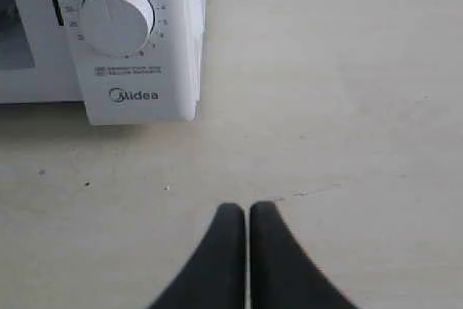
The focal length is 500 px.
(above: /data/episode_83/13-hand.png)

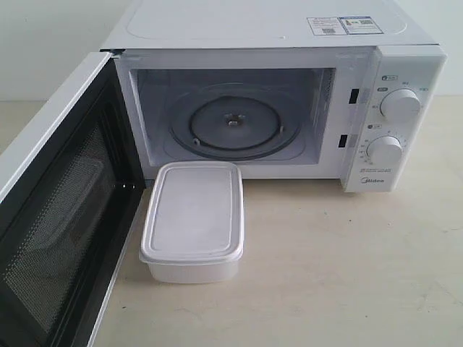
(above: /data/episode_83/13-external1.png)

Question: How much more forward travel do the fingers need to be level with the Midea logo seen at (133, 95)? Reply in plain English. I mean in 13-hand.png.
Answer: Approximately 250 millimeters.

